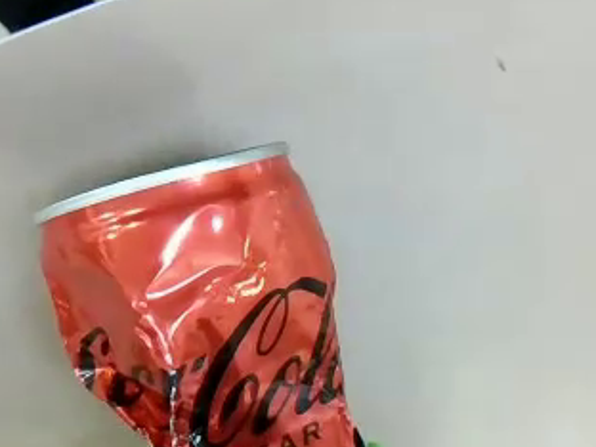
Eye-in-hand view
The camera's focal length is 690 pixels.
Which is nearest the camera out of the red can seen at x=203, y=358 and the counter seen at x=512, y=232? red can
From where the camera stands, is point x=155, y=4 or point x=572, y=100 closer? point x=155, y=4
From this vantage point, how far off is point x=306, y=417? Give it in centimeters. 12.7
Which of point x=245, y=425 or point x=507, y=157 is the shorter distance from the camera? point x=245, y=425
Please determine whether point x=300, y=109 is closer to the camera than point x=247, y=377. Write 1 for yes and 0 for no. 0
